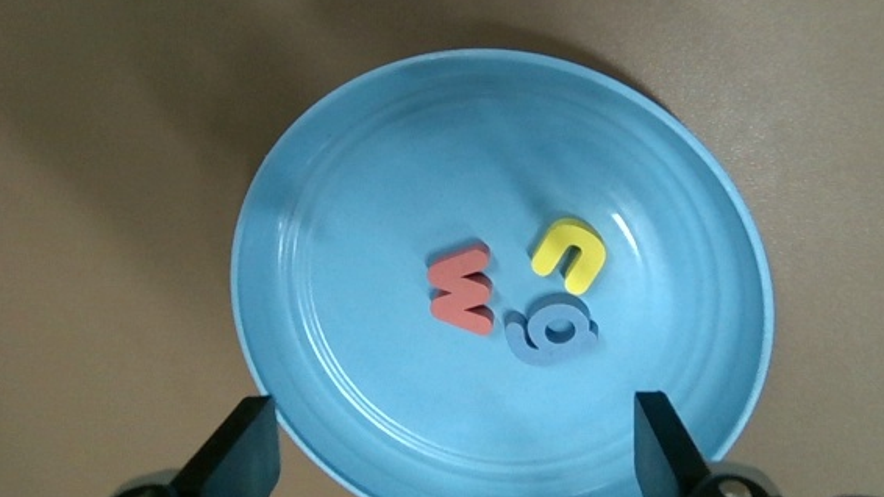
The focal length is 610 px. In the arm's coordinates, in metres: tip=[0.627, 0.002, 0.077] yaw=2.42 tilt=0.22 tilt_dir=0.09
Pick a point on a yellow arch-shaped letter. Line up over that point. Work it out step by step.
Yellow arch-shaped letter: at (567, 233)
Spot straight below the gripper: (496, 284)
Error right in the picture ≈ 0.027 m
Error up in the picture ≈ 0.024 m
Picture right, in the arm's axes = (cos(yaw), sin(yaw)) = (cos(2.42), sin(2.42)) = (-0.751, 0.661)
Picture up, in the arm's axes = (-sin(yaw), cos(yaw)) = (-0.661, -0.751)
Move = error right × picture right + error up × picture up = 0.027 × (-0.751, 0.661) + 0.024 × (-0.661, -0.751) = (-0.036, 0.000) m
New position = tip + move = (0.627, 0.002) + (-0.036, 0.000) = (0.591, 0.002) m
Length of the move = √((-0.036)² + 0.000²) = 0.036 m
Lined up before moving (within 0.02 m)? 0.036 ≥ 0.02, so no
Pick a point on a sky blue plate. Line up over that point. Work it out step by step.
Sky blue plate: at (439, 153)
Spot straight below the gripper: (496, 284)
Error right in the picture ≈ -0.020 m
Error up in the picture ≈ 0.052 m
Picture right, in the arm's axes = (cos(yaw), sin(yaw)) = (cos(2.42), sin(2.42)) = (-0.751, 0.661)
Picture up, in the arm's axes = (-sin(yaw), cos(yaw)) = (-0.661, -0.751)
Move = error right × picture right + error up × picture up = -0.020 × (-0.751, 0.661) + 0.052 × (-0.661, -0.751) = (-0.019, -0.052) m
New position = tip + move = (0.627, 0.002) + (-0.019, -0.052) = (0.608, -0.050) m
Length of the move = √((-0.019)² + (-0.052)²) = 0.055 m
Lined up before moving (within 0.02 m)? 0.055 ≥ 0.02, so no
